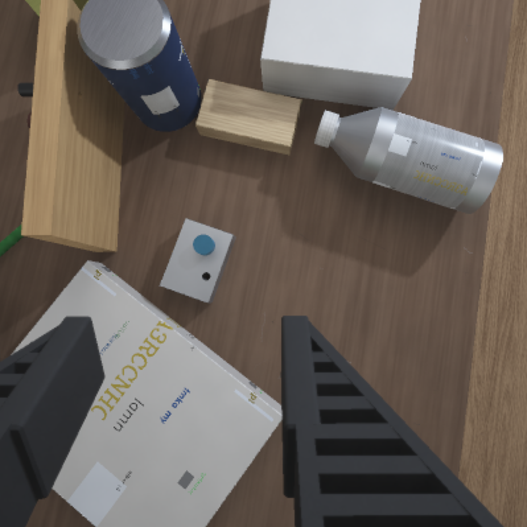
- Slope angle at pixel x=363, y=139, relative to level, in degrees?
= 37
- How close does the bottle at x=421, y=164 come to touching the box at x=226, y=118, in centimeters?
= 2
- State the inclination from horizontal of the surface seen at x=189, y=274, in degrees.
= 0
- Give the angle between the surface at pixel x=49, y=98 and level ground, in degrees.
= 0
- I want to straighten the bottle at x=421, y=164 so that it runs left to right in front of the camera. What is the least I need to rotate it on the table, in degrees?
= 19
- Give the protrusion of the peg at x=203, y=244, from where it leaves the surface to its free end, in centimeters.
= 1
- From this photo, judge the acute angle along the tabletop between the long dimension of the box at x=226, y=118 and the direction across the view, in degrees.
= 14
